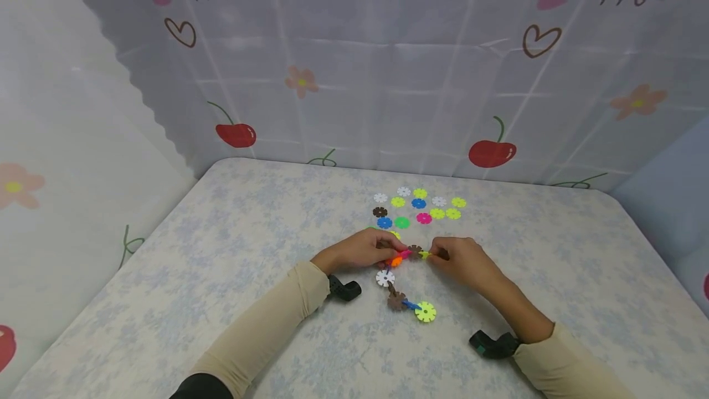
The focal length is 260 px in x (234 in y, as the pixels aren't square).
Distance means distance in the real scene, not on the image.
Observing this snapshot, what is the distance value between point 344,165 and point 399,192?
17.0 cm

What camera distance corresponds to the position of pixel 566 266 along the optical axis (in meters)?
0.483

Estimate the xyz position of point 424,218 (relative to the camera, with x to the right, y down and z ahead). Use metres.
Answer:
(0.156, 0.046, 0.572)

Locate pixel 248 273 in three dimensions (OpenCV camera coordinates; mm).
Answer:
(-191, 152, 485)

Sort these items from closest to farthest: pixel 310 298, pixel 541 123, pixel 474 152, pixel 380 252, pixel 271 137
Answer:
pixel 310 298
pixel 380 252
pixel 541 123
pixel 474 152
pixel 271 137

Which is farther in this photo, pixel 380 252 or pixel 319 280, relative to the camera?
pixel 380 252

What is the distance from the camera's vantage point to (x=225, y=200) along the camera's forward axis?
0.618m

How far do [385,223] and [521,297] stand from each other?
276mm

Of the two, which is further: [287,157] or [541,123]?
[287,157]

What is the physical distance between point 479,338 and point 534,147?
0.447 m

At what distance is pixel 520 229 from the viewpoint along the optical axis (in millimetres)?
546

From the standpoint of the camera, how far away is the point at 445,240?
1.455 feet

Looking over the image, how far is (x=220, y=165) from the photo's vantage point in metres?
0.718

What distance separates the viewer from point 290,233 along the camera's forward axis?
0.552m

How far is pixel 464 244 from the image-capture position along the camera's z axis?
1.393 feet

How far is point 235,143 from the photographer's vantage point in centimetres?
69.5

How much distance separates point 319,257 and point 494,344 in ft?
0.932

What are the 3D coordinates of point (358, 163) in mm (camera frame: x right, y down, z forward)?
(16, -102, 685)

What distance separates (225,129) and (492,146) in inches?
25.08

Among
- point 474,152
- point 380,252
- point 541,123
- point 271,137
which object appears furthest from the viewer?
point 271,137

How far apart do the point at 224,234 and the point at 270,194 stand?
0.476 feet

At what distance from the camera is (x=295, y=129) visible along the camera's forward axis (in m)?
0.635
